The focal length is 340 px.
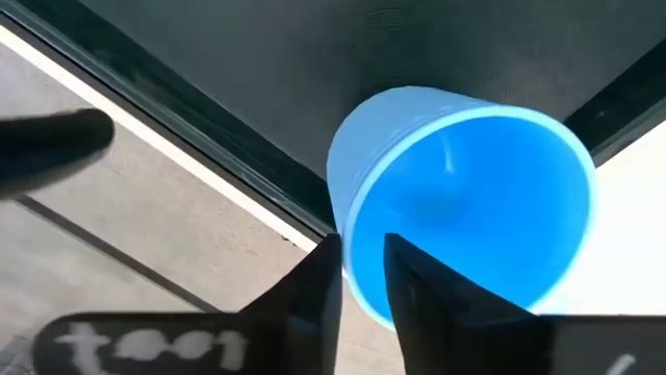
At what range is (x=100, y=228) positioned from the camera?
4.983 ft

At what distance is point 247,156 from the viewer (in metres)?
0.19

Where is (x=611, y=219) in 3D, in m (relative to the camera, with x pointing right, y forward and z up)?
(0.161, 0.194, -0.017)

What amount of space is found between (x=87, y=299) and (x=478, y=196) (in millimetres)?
2261

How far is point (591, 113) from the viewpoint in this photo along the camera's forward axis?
16.0 centimetres

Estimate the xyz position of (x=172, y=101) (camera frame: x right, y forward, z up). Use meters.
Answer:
(-0.086, 0.177, 0.047)

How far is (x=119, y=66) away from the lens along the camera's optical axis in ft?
0.56

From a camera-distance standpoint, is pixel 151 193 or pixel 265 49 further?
pixel 151 193

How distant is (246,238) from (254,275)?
215mm

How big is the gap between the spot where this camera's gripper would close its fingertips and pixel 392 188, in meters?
0.07

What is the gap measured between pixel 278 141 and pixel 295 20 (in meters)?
0.07

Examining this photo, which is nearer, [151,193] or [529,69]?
[529,69]

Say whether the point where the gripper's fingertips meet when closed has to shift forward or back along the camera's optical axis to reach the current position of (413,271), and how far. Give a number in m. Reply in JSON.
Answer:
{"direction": "back", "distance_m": 0.032}

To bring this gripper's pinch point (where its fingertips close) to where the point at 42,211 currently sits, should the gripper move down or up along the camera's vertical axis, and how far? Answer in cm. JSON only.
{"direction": "down", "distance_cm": 7.8}

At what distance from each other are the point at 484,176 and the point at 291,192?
0.333ft

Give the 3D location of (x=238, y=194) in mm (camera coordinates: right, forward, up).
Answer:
(-57, 201, -2)

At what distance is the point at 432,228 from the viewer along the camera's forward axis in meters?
0.15

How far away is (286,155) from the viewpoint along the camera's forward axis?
0.652ft

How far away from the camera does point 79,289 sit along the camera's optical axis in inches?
69.94

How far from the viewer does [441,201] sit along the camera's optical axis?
0.16 meters

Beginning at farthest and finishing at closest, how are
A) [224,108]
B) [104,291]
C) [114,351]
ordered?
1. [104,291]
2. [224,108]
3. [114,351]

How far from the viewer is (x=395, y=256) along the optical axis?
8.8cm

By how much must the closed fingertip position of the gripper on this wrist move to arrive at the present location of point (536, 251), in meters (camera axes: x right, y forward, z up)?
(0.058, 0.003, -0.001)

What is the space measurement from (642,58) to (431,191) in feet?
0.36

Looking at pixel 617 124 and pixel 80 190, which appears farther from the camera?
pixel 80 190

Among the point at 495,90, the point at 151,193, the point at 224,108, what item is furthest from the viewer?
the point at 151,193

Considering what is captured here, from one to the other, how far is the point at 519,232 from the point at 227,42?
0.528 feet
